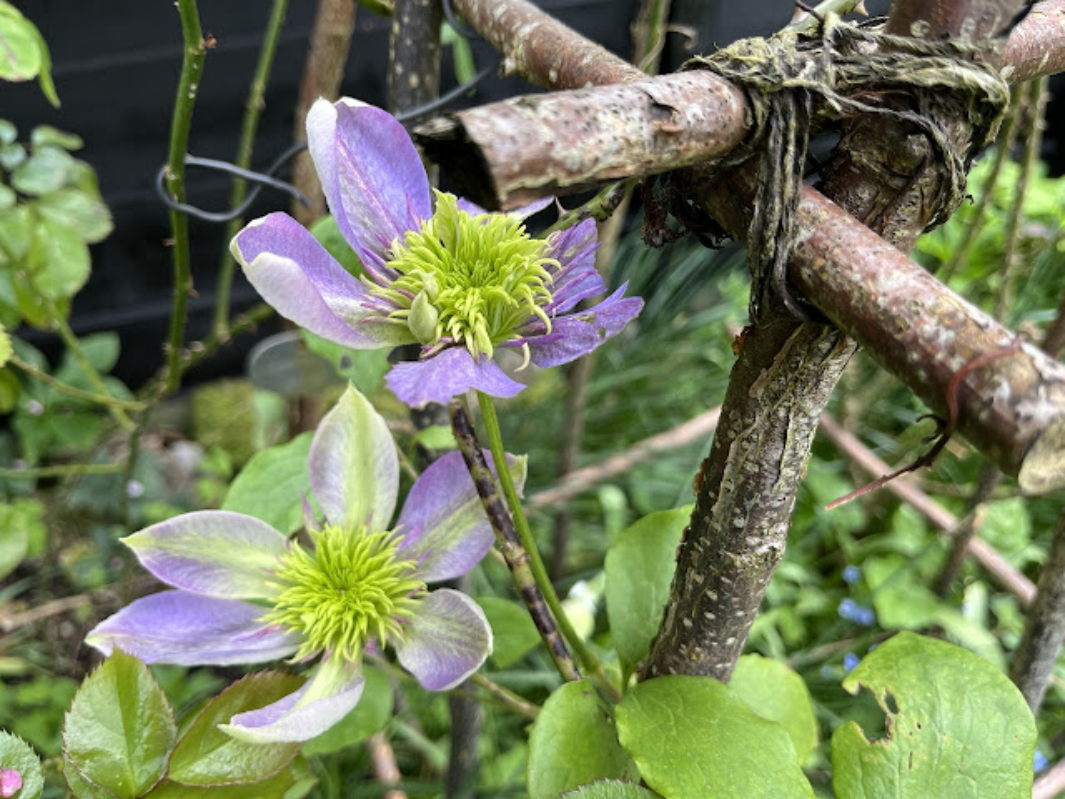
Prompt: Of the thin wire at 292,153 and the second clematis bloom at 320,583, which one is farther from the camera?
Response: the thin wire

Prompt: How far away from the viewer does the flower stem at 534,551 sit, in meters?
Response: 0.260 m

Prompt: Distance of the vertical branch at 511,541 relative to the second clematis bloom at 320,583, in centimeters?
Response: 6.4 cm

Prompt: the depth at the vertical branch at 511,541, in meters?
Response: 0.257 m

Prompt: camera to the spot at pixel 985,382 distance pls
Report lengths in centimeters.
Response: 16.6 cm

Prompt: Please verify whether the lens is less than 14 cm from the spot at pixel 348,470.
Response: no

